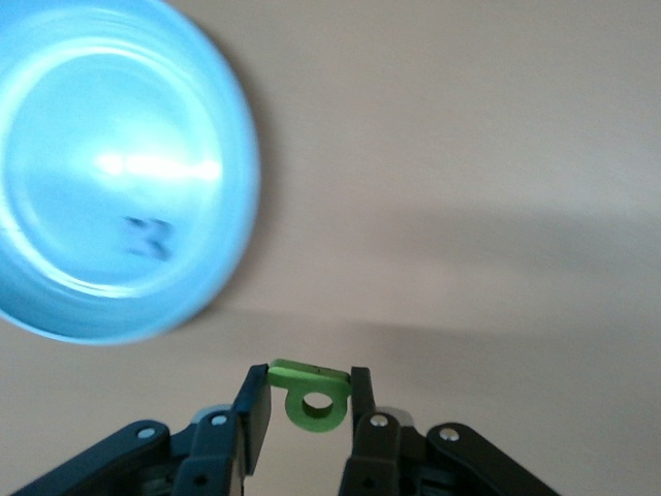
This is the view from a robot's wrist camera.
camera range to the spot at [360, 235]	23.3 cm.
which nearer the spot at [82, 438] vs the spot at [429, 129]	The spot at [429, 129].
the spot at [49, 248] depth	24.5 cm.
